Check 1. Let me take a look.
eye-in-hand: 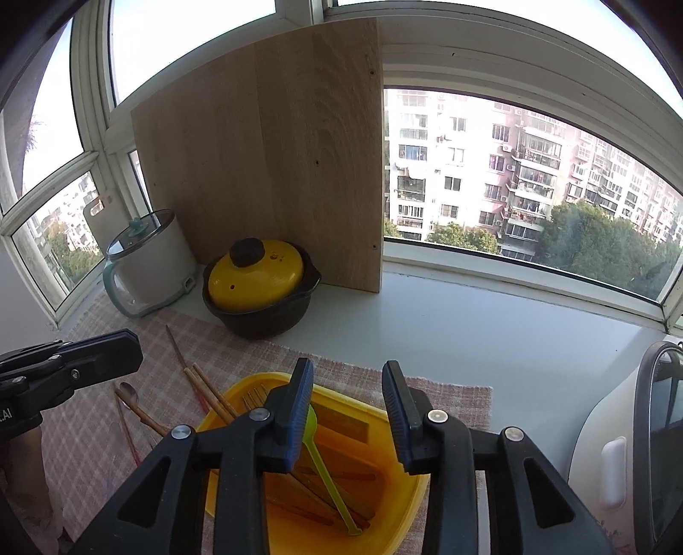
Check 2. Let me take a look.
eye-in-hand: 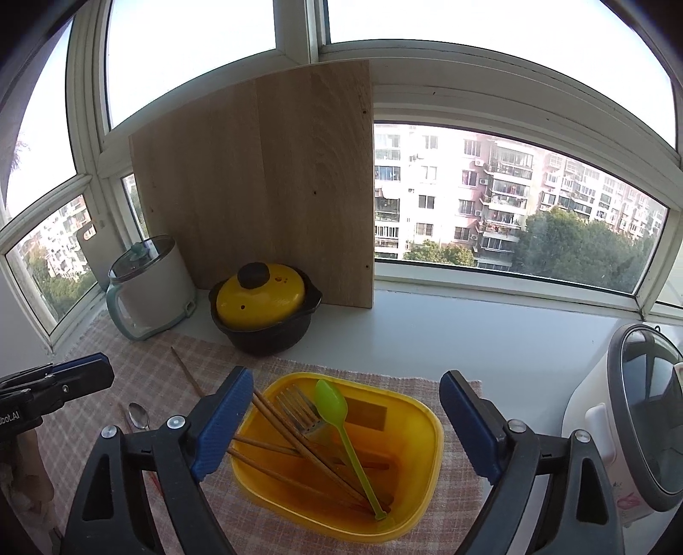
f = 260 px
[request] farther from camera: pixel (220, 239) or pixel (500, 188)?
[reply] pixel (220, 239)
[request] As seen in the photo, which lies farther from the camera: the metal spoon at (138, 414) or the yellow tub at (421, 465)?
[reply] the metal spoon
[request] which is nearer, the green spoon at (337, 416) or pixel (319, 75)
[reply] the green spoon at (337, 416)
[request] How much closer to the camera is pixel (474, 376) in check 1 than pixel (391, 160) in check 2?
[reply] 11.8 cm
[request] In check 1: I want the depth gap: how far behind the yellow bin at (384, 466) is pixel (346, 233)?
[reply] 16.0 cm
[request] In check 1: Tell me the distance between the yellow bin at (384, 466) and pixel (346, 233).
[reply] 31.1 cm
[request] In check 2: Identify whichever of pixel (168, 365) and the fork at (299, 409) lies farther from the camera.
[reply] pixel (168, 365)
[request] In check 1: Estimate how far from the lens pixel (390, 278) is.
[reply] 45.8 cm
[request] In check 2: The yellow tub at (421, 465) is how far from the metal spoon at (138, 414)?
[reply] 42.1 cm
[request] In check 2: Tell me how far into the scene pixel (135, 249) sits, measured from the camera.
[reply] 40.0 cm
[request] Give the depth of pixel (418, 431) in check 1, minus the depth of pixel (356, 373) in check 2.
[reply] -29.8 cm
